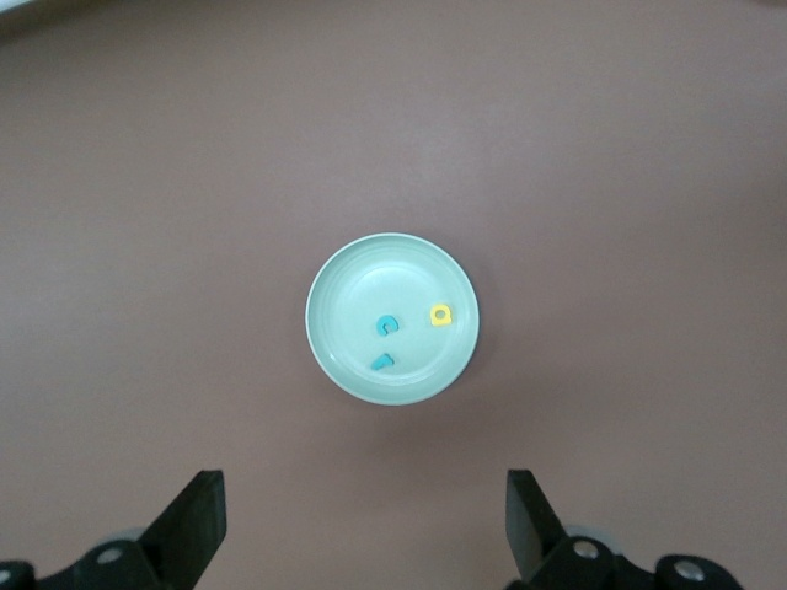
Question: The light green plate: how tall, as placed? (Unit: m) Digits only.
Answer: 0.022

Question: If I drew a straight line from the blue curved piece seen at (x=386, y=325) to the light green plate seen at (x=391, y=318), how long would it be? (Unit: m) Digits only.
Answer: 0.009

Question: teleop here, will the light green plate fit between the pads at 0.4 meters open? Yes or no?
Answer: Yes

